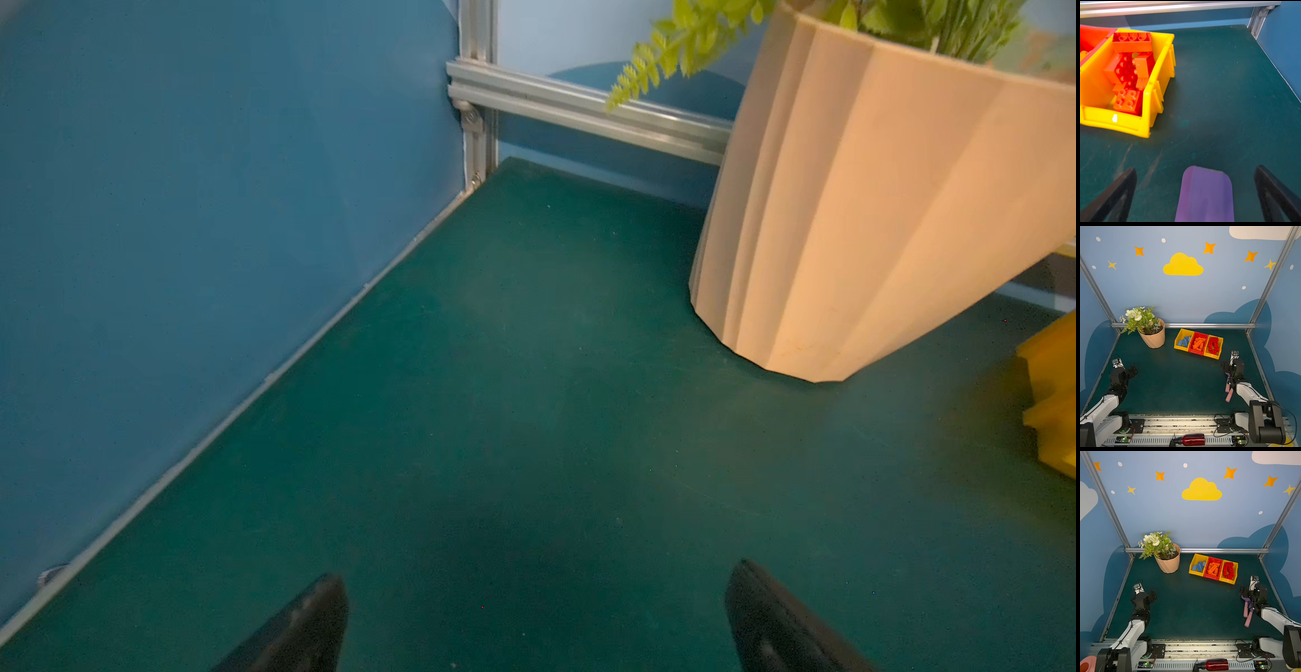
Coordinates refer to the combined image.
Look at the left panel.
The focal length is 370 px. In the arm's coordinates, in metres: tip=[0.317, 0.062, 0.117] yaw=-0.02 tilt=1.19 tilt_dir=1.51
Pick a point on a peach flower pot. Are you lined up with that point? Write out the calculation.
Peach flower pot: pixel (873, 204)
Spot straight below the gripper: (503, 654)
Offset right in the image ≈ 0.169 m
Offset up in the image ≈ 0.152 m
Image right, in the arm's axes = (cos(yaw), sin(yaw)) = (cos(-0.02), sin(-0.02)) = (1.000, -0.020)
Image up, in the arm's axes = (-sin(yaw), cos(yaw)) = (0.020, 1.000)
Move = offset right × image right + offset up × image up = 0.169 × (1.000, -0.020) + 0.152 × (0.020, 1.000) = (0.172, 0.149) m
New position = tip + move = (0.317, 0.062) + (0.172, 0.149) = (0.489, 0.211) m
Length of the move = √(0.172² + 0.149²) = 0.228 m
Lined up (within 0.02 m)? 0.228 ≥ 0.02, so no
